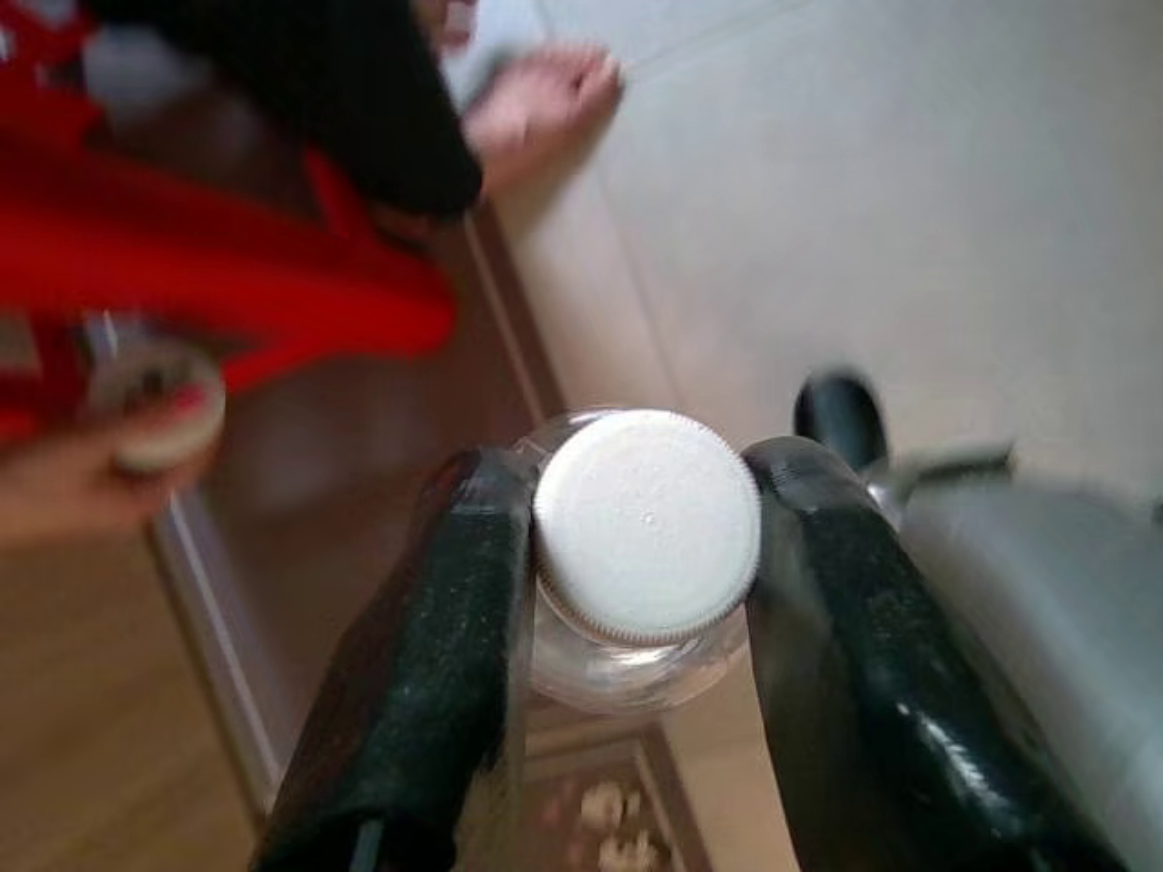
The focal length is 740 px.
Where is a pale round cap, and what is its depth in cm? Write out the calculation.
Pixel: (647, 500)
Endpoints: (646, 411), (646, 644)
Apparent size = 644 - 411 = 233 px
True size: about 2.7 cm
Distance from the camera = focal length * true size / apparent size = 740 * 2.7 / 233 = 8.6 cm
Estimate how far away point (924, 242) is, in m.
0.598
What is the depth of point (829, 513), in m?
0.075
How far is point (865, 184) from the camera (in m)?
0.604
